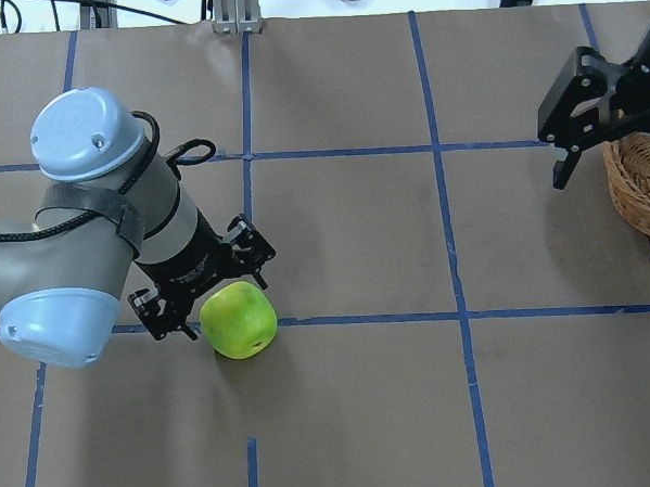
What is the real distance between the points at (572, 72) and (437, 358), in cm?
42.6
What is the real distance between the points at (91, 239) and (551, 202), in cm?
64.3
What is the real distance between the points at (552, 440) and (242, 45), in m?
0.657
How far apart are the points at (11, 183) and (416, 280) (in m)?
0.532
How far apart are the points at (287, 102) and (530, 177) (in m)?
0.327
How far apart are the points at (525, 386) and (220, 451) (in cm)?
34.3
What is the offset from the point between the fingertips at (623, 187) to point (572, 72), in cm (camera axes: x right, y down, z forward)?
-6.8, -5.8, -7.1
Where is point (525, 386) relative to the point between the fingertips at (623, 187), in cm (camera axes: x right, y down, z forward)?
4.1, 16.3, 29.0
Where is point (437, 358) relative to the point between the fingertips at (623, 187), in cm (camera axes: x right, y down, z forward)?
-5.0, 13.3, 30.9
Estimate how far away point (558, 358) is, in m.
0.844
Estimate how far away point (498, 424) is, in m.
0.823
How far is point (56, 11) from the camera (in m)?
1.195
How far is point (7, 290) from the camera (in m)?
0.525
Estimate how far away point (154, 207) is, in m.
0.588
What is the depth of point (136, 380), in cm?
86.4
